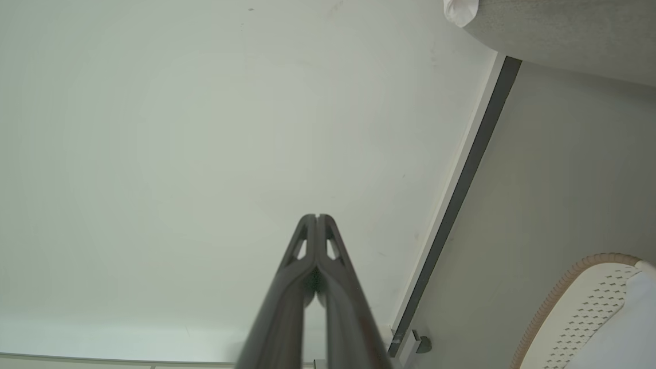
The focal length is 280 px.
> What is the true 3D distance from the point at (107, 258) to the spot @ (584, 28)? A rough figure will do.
about 44 inches
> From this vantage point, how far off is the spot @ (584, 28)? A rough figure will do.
about 8 inches
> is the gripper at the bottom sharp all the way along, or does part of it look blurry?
the nearest part looks blurry
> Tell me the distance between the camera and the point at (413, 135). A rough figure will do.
about 28 inches
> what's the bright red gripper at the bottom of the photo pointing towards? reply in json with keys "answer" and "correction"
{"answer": "a plain pale surface", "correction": "the gripper is grey, not bright red"}
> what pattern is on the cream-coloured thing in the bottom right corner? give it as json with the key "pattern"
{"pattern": "rows of small dark holes or dots"}
